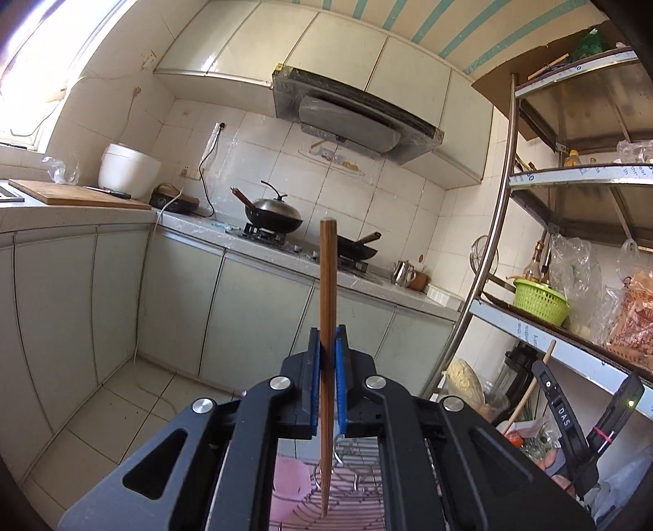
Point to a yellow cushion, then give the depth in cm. I can't tell, because I don't see any yellow cushion.
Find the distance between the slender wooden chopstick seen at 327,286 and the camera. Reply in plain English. The camera is 10.8cm from the slender wooden chopstick seen at 327,286.
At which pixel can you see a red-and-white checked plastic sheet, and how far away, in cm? I can't spot any red-and-white checked plastic sheet.
